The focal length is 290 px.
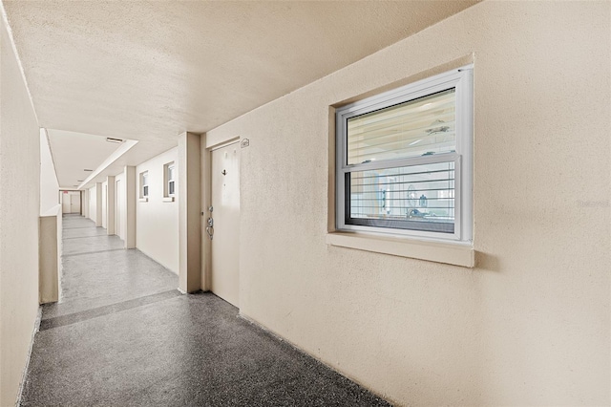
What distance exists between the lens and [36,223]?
3.20 m

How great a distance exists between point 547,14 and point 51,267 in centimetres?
513

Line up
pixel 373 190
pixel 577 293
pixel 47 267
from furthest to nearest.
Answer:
pixel 47 267 → pixel 373 190 → pixel 577 293

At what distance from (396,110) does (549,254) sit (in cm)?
119

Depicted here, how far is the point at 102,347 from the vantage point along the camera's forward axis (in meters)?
2.58

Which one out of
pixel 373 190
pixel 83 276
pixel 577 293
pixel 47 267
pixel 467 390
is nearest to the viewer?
pixel 577 293

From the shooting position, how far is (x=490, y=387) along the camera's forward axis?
1421 millimetres

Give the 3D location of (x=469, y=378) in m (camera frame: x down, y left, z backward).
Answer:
(0.89, -0.83, -1.50)

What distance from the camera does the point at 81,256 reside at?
6.53 meters

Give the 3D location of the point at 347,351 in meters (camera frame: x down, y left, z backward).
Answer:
(1.06, -0.30, -2.12)

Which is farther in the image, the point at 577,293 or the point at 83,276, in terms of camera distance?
the point at 83,276

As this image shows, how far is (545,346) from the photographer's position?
1261mm

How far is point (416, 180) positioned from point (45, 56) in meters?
2.48

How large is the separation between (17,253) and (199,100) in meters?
1.77

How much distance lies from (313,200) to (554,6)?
5.57 ft

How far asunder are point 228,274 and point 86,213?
24595 millimetres

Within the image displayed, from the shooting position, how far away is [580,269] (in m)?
1.17

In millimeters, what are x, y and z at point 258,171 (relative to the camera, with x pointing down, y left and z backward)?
(-328, 484, -3012)

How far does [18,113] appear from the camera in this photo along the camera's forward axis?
6.33 ft

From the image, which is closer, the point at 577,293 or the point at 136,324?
the point at 577,293

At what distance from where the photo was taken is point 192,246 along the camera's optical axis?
412 centimetres

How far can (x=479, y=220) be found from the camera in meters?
1.46

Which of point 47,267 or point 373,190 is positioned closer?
point 373,190
